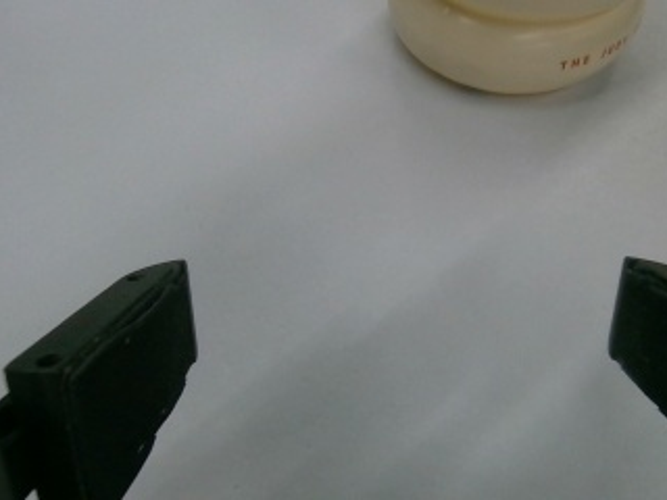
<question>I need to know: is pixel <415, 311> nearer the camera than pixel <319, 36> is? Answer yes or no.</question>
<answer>yes</answer>
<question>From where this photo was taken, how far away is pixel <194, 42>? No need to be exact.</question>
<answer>About 8 in.</answer>
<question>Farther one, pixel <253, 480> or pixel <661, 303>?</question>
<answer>Pixel <253, 480>, it's more distant.</answer>
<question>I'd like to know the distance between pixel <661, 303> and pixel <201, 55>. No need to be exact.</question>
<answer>8 in</answer>
